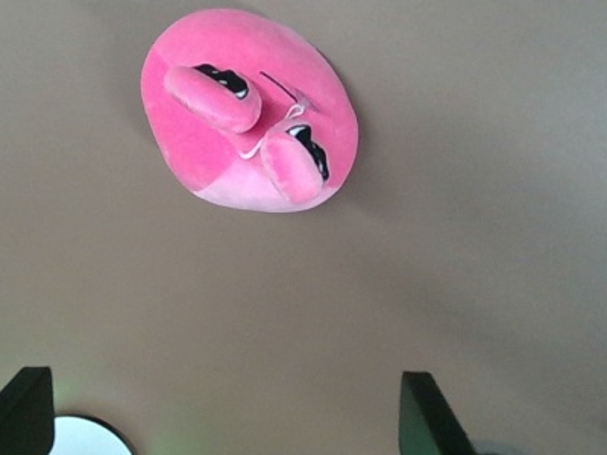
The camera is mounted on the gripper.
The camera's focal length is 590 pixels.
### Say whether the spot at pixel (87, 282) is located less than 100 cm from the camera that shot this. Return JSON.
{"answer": true}

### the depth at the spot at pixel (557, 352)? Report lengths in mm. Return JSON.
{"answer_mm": 591}

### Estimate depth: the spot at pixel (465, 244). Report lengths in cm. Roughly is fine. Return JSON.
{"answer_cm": 56}

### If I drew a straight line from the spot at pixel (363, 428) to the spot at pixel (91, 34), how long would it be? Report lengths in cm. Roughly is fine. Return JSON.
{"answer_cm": 48}

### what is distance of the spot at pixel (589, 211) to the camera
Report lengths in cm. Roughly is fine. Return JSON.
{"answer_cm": 54}

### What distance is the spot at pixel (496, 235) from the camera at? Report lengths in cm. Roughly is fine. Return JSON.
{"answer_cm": 55}

